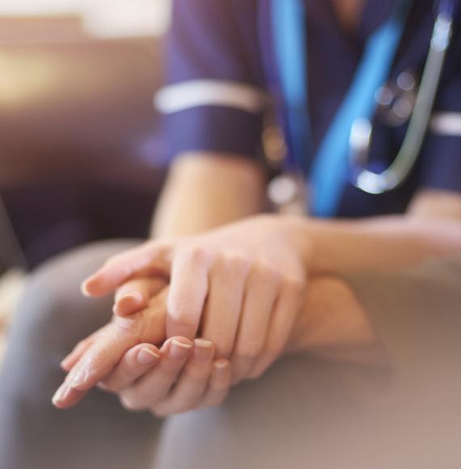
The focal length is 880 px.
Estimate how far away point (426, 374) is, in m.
0.742
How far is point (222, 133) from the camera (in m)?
1.061
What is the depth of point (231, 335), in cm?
72.4
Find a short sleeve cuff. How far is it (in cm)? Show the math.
Location: (214, 131)
Edge pixels: (166, 128), (260, 133)
Size in the image = √((260 − 166)² + (133 − 128)²) = 94 px
True size ≈ 11.5 cm
Distance = focal length × true size ÷ size in the image = 880 × 11.5 ÷ 94 = 107.7 cm
